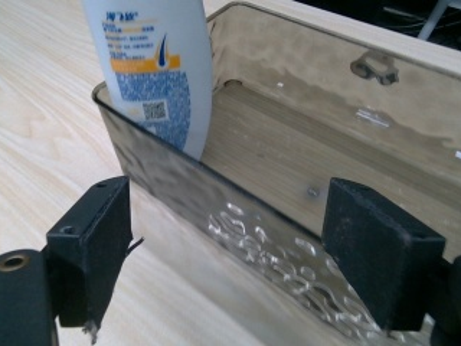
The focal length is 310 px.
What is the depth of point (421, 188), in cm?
22.9
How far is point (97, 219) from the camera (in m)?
0.074
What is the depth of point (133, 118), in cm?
18.3
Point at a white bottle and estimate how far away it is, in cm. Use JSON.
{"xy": [149, 32], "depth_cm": 14.2}
